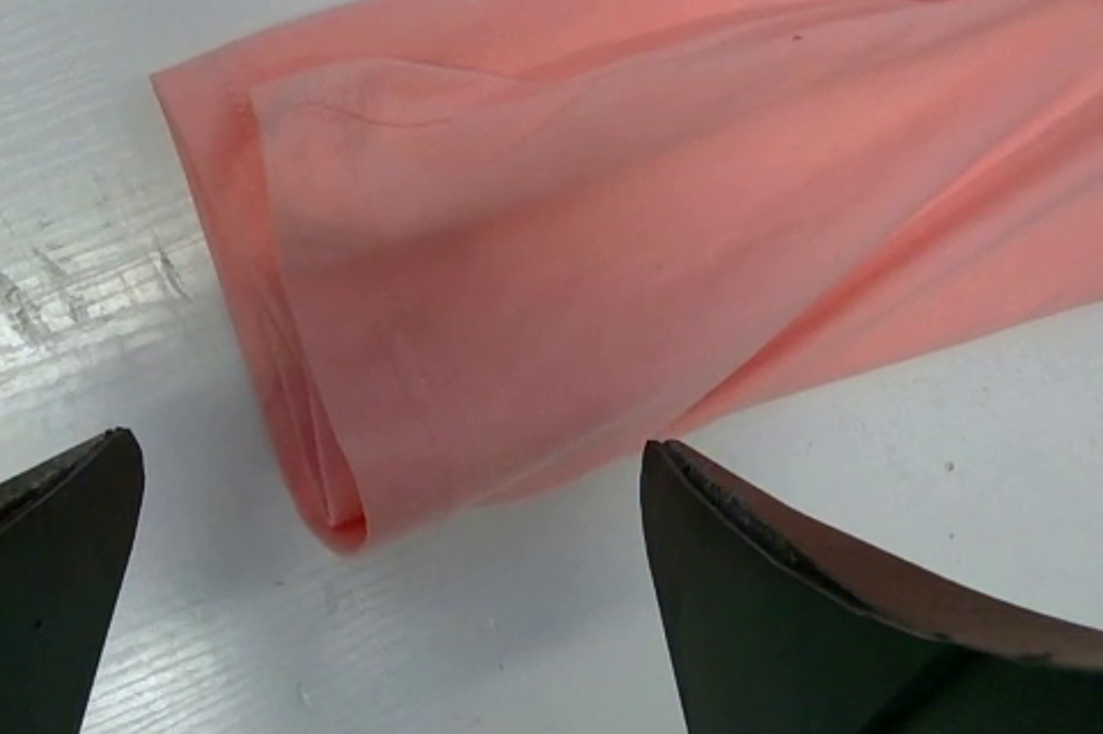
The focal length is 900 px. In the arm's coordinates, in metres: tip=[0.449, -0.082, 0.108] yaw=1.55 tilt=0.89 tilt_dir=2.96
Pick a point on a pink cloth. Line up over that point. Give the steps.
Pink cloth: pixel (806, 122)
Spot straight below the gripper: (344, 419)
Offset right in the picture ≈ 0.130 m
Offset up in the picture ≈ 0.083 m
Picture right, in the arm's axes = (cos(yaw), sin(yaw)) = (cos(1.55), sin(1.55)) = (0.021, 1.000)
Picture up, in the arm's axes = (-sin(yaw), cos(yaw)) = (-1.000, 0.021)
Move = offset right × picture right + offset up × picture up = 0.130 × (0.021, 1.000) + 0.083 × (-1.000, 0.021) = (-0.080, 0.132) m
New position = tip + move = (0.449, -0.082) + (-0.080, 0.132) = (0.369, 0.050) m
Distance to move = √((-0.080)² + 0.132²) = 0.154 m
Lined up before moving (within 0.02 m)? 0.154 ≥ 0.02, so no
